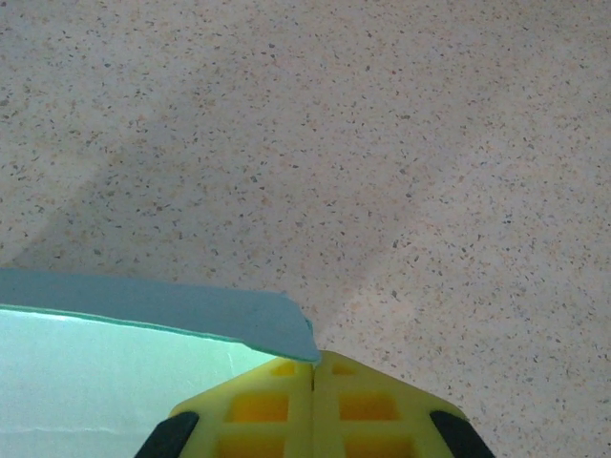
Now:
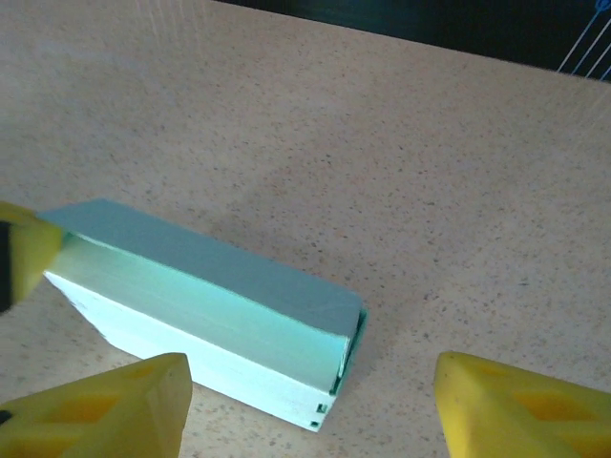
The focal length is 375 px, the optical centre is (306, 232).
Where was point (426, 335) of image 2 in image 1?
[394, 293]
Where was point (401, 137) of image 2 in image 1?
[370, 19]
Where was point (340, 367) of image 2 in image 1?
moved
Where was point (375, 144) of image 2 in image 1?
[335, 28]
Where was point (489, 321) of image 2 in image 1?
[466, 270]
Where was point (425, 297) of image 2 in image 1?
[394, 244]
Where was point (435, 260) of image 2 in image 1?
[408, 194]
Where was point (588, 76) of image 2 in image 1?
out of view
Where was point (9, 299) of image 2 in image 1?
moved
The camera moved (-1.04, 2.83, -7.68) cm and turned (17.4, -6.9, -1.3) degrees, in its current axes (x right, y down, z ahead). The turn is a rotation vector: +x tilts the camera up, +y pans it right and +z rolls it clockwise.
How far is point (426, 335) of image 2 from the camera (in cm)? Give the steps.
Same point in image 1: (394, 293)
Lens distortion: small
Corrected for the turn = (394, 293) rotated by (-17.4, 6.9, 1.3) degrees = (453, 428)
Shift in y = 428 - 335 = 93 px
Pixels from centre = 428 - 232 = 196 px
Depth = (focal length * move down - pixels from centre * move ahead) / shift = (375 * 2.83 - 196 * (-7.68)) / 93 = (1061.25 - (-1505.28)) / 93 = 2566.53 / 93 = 27.6 cm
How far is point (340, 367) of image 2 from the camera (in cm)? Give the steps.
Same point in image 1: it moved, so can't triangulate
Depth ≈ 15.2 cm
